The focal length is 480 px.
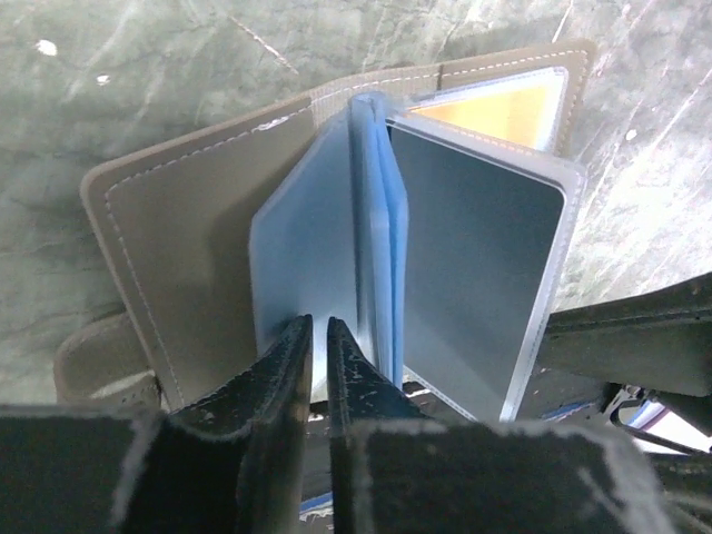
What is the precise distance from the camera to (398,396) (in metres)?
0.09

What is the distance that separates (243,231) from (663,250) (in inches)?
12.08

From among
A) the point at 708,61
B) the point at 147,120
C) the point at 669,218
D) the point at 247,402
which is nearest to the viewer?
the point at 247,402

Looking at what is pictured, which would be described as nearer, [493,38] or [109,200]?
[109,200]

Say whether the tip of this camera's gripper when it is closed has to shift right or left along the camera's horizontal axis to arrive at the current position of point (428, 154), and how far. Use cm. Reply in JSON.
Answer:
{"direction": "right", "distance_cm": 3.1}

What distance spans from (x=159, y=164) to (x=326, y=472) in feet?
0.57

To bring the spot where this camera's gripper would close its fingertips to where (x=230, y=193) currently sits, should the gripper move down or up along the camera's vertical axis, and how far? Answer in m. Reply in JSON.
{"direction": "up", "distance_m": 0.038}

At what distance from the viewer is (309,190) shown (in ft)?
0.46

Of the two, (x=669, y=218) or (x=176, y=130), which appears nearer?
(x=176, y=130)

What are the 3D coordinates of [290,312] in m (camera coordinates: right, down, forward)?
(-0.020, 0.013, 0.144)

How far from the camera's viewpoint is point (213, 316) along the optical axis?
0.14 metres

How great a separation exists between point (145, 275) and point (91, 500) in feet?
0.33

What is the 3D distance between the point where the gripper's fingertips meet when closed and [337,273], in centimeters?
1.8

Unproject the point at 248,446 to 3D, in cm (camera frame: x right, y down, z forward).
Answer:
(-1.4, 2.3, 6.1)

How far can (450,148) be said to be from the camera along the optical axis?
0.405 feet

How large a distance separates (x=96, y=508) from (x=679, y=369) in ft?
0.50

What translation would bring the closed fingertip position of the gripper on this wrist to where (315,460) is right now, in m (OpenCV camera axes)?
(-0.007, 0.070, 0.070)

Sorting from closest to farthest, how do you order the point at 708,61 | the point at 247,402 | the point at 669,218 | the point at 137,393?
the point at 247,402, the point at 137,393, the point at 708,61, the point at 669,218

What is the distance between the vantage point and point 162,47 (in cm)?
10.2

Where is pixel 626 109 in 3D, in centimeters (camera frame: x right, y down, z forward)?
(12.0, -7.0, 21.6)

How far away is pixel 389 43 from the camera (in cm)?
13.3

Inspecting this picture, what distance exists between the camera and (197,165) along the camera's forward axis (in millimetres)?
118

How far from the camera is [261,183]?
0.431 feet

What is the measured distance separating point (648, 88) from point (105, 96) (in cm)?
22.0

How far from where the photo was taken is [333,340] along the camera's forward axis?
118 mm

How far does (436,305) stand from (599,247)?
163 mm

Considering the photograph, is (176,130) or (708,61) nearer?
(176,130)
